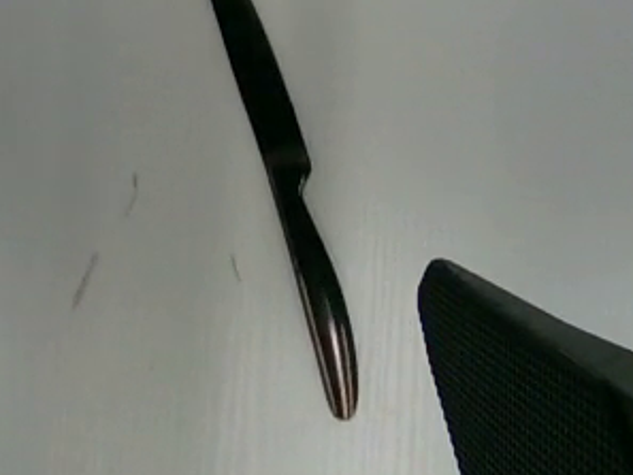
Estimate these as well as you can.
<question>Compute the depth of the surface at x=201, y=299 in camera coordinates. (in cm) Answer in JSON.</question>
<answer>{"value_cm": 35.1}</answer>
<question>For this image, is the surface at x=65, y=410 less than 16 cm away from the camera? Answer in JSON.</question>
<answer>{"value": false}</answer>
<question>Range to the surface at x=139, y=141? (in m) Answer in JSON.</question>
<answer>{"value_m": 0.346}</answer>
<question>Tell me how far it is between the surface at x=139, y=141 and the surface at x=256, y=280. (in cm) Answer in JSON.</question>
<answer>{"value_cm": 7.6}</answer>
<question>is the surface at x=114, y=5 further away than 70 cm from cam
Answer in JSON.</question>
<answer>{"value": false}</answer>
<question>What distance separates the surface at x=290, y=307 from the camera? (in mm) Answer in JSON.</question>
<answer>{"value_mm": 352}</answer>
